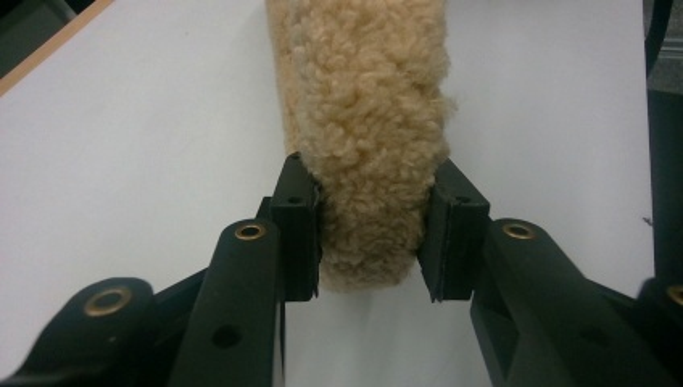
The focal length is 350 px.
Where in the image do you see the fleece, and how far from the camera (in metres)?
(363, 121), 0.086 metres

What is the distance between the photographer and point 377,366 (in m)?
0.13

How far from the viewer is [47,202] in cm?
23.3

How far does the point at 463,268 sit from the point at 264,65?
0.766ft

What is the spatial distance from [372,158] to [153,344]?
0.06m

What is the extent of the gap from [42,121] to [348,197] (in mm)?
335

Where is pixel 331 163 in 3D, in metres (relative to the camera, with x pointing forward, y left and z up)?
(0.090, 0.003, 0.008)

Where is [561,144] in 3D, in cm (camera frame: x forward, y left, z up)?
(17.2, -10.9, 2.4)

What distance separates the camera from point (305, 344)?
0.475 ft

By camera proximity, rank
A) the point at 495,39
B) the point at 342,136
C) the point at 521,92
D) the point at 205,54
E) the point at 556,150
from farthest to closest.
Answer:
the point at 205,54, the point at 495,39, the point at 521,92, the point at 556,150, the point at 342,136

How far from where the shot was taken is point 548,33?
8.60 inches

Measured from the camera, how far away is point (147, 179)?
0.22 m

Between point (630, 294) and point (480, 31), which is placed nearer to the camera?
point (630, 294)

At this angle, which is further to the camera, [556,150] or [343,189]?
[556,150]

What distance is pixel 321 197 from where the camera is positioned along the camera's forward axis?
0.309 feet

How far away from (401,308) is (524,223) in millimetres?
78

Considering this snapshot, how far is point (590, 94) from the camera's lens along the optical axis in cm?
18.5

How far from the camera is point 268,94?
0.25m
